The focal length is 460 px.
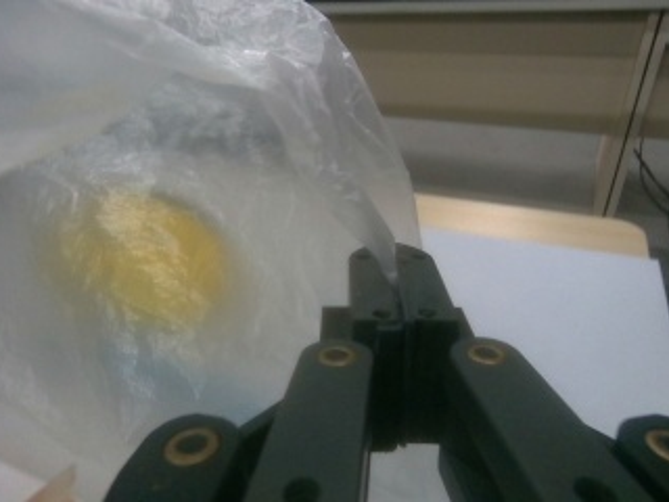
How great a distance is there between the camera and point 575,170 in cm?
190.6

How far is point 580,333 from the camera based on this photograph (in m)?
0.299

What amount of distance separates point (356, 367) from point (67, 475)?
25.7cm

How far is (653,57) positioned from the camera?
1193mm

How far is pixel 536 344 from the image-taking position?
29.5 cm

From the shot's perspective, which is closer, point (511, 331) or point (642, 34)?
point (511, 331)

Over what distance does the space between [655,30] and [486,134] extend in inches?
43.79

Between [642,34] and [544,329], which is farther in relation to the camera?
[642,34]

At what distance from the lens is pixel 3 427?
28.0 centimetres

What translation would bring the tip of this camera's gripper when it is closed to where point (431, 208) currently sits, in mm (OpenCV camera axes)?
(90, -52, 362)

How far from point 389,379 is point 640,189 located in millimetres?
1990

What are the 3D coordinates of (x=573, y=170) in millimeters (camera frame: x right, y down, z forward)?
(1023, -344, 1907)

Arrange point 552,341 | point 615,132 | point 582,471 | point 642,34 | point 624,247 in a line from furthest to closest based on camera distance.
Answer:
point 615,132 → point 642,34 → point 624,247 → point 552,341 → point 582,471

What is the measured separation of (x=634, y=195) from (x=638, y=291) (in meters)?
1.620

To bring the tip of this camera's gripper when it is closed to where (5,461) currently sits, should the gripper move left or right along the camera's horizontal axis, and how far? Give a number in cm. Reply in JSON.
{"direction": "left", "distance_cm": 19.9}

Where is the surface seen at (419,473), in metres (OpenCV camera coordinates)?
(0.043, 0.113, 0.229)

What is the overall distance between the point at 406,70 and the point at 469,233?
1.264m

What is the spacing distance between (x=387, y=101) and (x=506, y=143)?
0.839 metres

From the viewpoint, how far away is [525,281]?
346 mm

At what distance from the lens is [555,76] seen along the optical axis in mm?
1339

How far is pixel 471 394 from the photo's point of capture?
0.061 meters

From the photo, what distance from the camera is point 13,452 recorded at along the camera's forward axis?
265 millimetres

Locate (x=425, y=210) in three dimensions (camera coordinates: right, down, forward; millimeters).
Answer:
(95, -42, 471)

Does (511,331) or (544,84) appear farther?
(544,84)

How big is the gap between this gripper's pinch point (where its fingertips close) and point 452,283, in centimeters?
25.3

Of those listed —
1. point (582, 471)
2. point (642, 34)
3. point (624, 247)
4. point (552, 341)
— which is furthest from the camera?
point (642, 34)

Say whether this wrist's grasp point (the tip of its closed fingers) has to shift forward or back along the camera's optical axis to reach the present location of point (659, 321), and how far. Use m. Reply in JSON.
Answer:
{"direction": "forward", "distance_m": 0.189}
